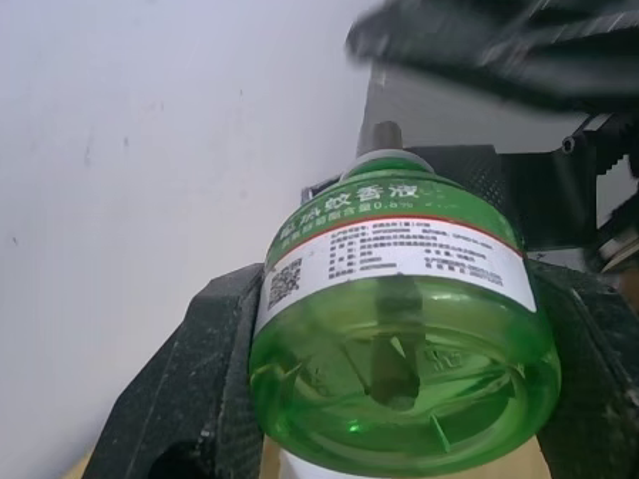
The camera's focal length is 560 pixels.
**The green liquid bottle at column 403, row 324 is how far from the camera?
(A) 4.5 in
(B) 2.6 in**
B

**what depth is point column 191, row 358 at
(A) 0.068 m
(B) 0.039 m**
A

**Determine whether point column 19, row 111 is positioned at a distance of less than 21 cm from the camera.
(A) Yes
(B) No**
B

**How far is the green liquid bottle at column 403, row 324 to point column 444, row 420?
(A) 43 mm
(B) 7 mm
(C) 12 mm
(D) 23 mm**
D

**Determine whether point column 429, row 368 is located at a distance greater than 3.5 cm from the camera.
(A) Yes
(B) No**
A

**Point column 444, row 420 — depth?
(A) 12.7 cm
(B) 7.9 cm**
B

